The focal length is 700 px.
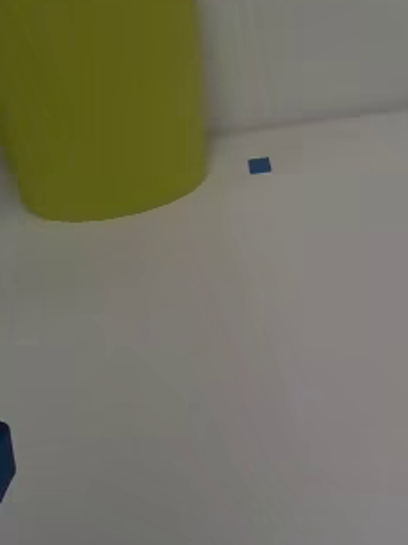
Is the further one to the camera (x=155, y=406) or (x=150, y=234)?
(x=150, y=234)

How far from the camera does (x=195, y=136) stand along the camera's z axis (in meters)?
0.552

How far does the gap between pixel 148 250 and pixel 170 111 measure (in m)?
0.113

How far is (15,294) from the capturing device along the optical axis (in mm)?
451

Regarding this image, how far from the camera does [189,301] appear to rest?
0.409m

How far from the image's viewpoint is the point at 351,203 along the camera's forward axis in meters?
0.498

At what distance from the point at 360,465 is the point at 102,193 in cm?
31.6

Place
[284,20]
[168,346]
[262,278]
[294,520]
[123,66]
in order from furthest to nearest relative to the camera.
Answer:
[284,20], [123,66], [262,278], [168,346], [294,520]

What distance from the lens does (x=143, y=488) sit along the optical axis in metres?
0.286

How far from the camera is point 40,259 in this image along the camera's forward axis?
0.492 m

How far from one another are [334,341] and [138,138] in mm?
237

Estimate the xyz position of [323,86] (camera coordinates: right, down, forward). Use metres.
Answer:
(0.116, -0.182, 0.666)

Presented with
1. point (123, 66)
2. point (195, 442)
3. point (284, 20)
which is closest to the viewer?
point (195, 442)

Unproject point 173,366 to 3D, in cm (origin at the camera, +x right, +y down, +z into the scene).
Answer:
(-1.5, 4.6, 35.6)

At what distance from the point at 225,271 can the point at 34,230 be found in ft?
0.579

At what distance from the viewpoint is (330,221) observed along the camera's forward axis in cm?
47.6

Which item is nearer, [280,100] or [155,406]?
[155,406]

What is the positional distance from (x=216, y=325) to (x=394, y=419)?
0.120 metres

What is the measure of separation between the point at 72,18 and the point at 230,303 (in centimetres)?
21.9

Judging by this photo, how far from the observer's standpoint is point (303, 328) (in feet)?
1.203

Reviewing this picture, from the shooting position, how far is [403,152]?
22.65 inches

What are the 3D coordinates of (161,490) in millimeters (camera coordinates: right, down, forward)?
(-16, 86, 284)
